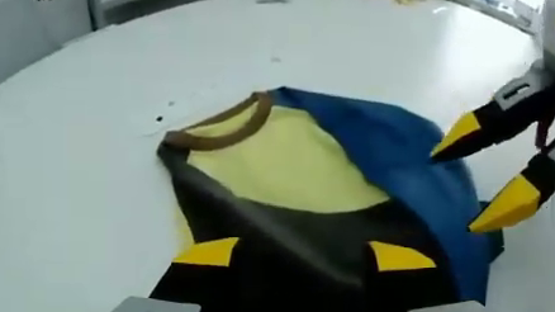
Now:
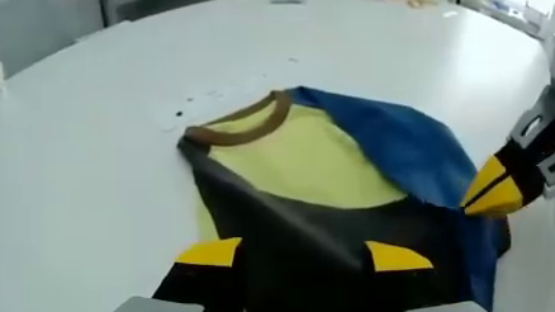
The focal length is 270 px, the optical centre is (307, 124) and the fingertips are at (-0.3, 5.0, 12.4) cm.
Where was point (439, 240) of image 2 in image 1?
[427, 242]
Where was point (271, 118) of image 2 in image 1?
[252, 120]
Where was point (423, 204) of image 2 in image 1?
[409, 206]
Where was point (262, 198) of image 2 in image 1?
[242, 204]
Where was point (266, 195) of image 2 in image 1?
[246, 202]
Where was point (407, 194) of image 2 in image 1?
[391, 196]
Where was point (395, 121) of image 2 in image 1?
[380, 120]
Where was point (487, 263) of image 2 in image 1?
[478, 266]
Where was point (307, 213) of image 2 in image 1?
[287, 219]
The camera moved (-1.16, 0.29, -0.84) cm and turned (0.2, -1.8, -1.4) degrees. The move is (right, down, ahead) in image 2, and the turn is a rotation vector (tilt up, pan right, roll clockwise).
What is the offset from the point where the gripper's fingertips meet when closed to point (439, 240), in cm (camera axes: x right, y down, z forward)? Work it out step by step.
Match in image 1: (427, 242)
Lens distortion: too large to triangulate
Estimated depth ≈ 18.7 cm
Right of the camera ≈ 10.8 cm
Down from the camera ≈ 9.4 cm
From the fingertips = (right, down, depth) - fingertips = (10.8, 9.4, 18.7) - (-0.3, 5.0, 12.4) = (11.1, 4.4, 6.3) cm
Would closing now pinch that exact spot? no
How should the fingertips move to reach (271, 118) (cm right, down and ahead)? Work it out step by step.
Match in image 1: (252, 120)
Lens distortion: too large to triangulate
Estimated depth ≈ 32.1 cm
Right of the camera = (x - centre x) · depth / focal length = (271 - 307) · 32.1 / 270 = -4.3 cm
Down from the camera = (y - centre y) · depth / focal length = (118 - 124) · 32.1 / 270 = -0.7 cm
From the fingertips = (right, down, depth) - fingertips = (-4.3, -0.7, 32.1) - (-0.3, 5.0, 12.4) = (-4.0, -5.7, 19.7) cm
Would closing now pinch that exact spot? no
